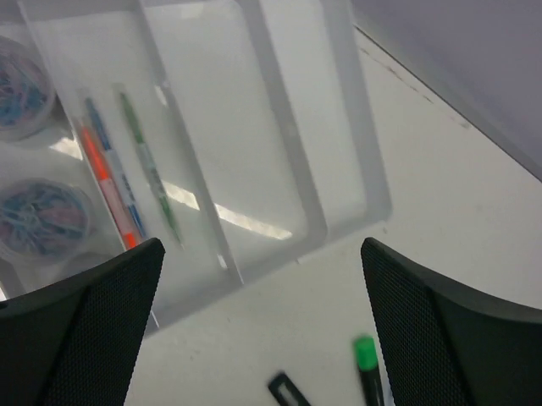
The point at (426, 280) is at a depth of 9.5 centimetres.
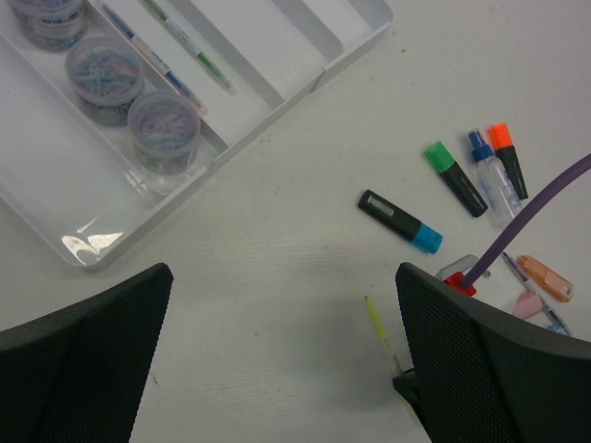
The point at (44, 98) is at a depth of 34.7 centimetres.
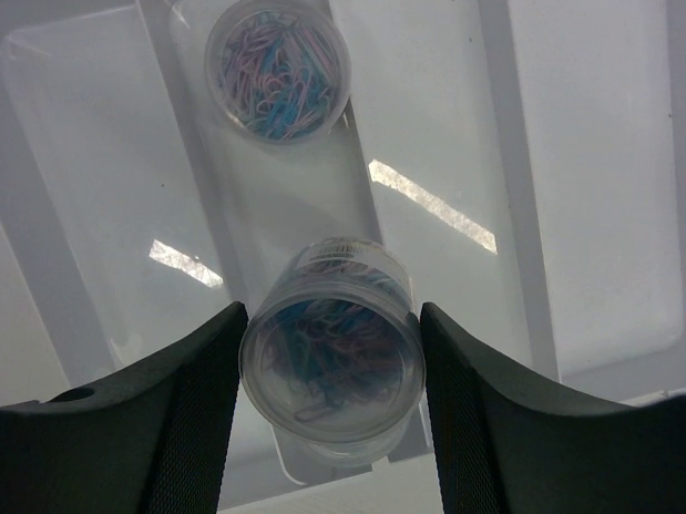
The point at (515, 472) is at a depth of 6.4 centimetres.
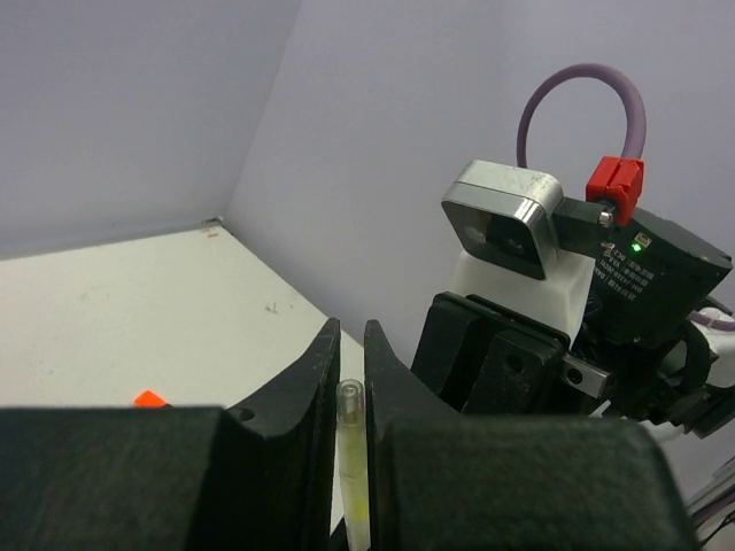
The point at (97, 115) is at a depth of 65.2 centimetres.
